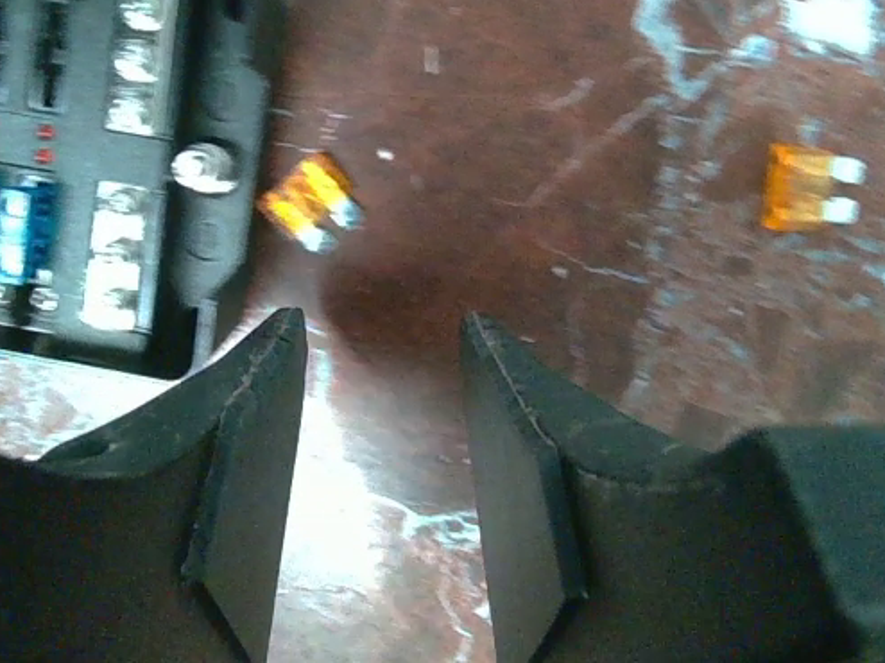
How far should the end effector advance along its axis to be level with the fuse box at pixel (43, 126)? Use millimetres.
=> 24 millimetres from the fingertips.
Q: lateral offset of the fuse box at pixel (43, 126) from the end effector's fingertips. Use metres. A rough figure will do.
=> My estimate is 0.06 metres to the left.
